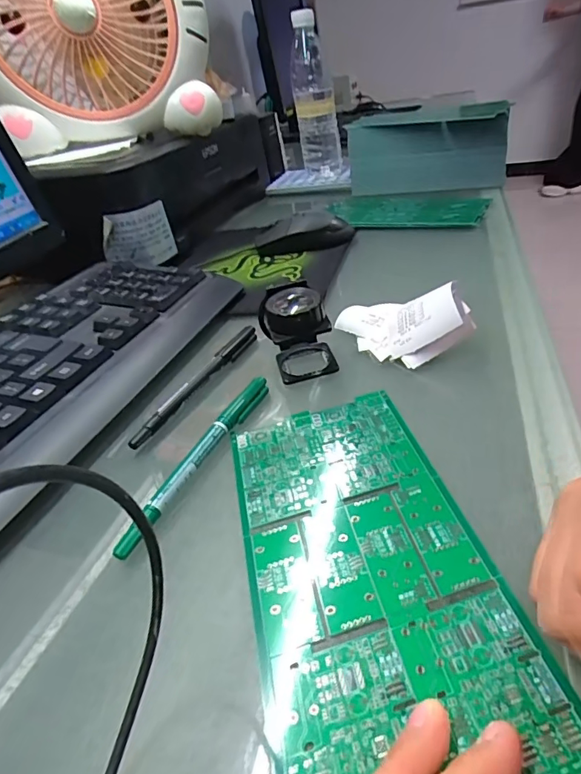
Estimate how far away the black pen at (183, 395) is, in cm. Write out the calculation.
Opposite edges: (128, 446), (255, 329)
True size across the view ≈ 12.3 cm
Size in pixels = √((255 − 128)² + (446 − 329)²) = 173 px
Focal length ≈ 480 px
Depth = focal length × true size ÷ size in pixels = 480 × 12.3 ÷ 173 = 34.1 cm
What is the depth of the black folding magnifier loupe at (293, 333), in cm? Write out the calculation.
Opposite edges: (280, 286), (314, 378)
True size across the view ≈ 7.0 cm
Size in pixels = √((314 − 280)² + (378 − 286)²) = 98 px
Depth = focal length × true size ÷ size in pixels = 480 × 7.0 ÷ 98 = 34.3 cm
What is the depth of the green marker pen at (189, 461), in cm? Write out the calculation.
Opposite edges: (265, 378), (113, 556)
True size across the view ≈ 13.5 cm
Size in pixels = √((265 − 113)² + (556 − 378)²) = 234 px
Depth = focal length × true size ÷ size in pixels = 480 × 13.5 ÷ 234 = 27.7 cm
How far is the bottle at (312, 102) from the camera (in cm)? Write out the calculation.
Opposite edges: (300, 9), (326, 177)
True size across the view ≈ 27.0 cm
Size in pixels = √((326 − 300)² + (177 − 9)²) = 170 px
Depth = focal length × true size ÷ size in pixels = 480 × 27.0 ÷ 170 = 76.2 cm
